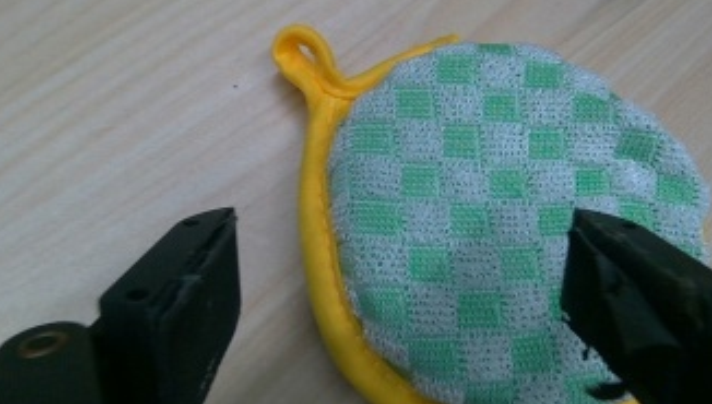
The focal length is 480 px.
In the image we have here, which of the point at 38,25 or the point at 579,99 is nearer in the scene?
the point at 579,99

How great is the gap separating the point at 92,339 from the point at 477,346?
3.18 inches

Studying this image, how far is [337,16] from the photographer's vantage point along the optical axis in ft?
0.55

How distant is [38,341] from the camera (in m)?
0.06

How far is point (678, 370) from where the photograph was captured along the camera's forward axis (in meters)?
0.07

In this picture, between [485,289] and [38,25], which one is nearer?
[485,289]

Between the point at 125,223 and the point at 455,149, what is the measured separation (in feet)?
0.31

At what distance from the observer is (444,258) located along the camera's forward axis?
0.381 feet

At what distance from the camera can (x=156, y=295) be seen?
0.07 metres

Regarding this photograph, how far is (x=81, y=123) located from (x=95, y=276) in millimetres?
47

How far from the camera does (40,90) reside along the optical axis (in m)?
0.15

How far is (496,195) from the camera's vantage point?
123 millimetres

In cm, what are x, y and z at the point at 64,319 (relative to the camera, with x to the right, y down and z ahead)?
(-7.9, 3.2, 12.7)

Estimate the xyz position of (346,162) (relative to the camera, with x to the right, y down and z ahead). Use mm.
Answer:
(-3, -10, 126)

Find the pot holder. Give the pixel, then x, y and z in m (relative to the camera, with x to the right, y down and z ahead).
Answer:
(499, 223), at (0.037, 0.006, 0.121)

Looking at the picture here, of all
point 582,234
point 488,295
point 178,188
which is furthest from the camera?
point 178,188

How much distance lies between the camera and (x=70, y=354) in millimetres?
60

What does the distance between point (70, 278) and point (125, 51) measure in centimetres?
7.3
